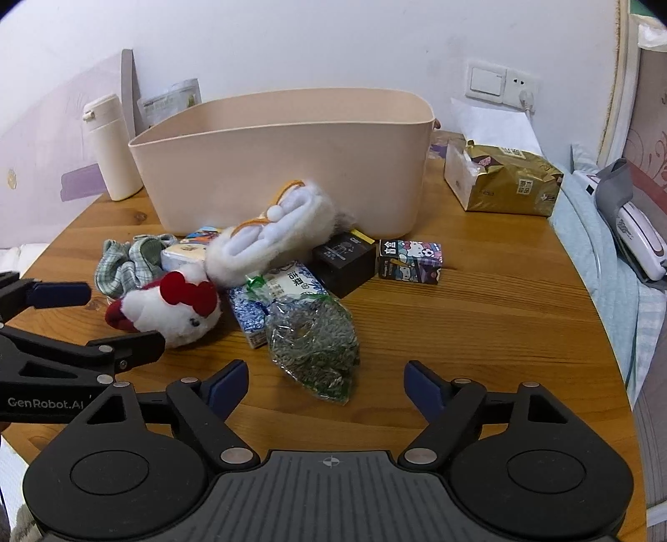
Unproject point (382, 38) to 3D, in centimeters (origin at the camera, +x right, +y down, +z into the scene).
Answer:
(10.2, -50.7, 45.9)

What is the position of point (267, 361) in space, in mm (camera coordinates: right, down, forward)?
(-43, 45, 202)

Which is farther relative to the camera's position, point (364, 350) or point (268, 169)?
point (268, 169)

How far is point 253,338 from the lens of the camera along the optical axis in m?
0.201

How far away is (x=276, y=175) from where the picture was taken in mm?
232

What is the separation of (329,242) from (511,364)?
0.164 meters

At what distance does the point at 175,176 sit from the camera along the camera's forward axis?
0.240 meters

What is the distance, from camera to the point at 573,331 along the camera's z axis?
0.662 ft

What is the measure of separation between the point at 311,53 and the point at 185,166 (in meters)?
0.478

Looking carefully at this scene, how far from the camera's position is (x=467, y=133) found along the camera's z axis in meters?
0.320

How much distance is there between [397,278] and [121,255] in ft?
0.778

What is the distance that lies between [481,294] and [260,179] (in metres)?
0.204

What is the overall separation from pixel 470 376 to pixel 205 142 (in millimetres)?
259

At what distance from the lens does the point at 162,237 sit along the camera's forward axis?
0.842 feet

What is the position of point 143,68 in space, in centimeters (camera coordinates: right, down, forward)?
(-47.2, -56.4, 51.7)

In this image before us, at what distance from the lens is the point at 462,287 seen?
0.243 metres

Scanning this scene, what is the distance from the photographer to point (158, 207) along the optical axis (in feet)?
0.901

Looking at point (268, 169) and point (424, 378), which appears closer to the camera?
point (424, 378)

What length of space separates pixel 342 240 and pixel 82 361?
195 millimetres

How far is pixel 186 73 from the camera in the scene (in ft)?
1.766

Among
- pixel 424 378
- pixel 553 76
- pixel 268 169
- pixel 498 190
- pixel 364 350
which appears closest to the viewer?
pixel 424 378

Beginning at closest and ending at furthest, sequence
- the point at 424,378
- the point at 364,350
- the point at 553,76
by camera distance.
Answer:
the point at 424,378, the point at 364,350, the point at 553,76

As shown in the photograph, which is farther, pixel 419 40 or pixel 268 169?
pixel 419 40
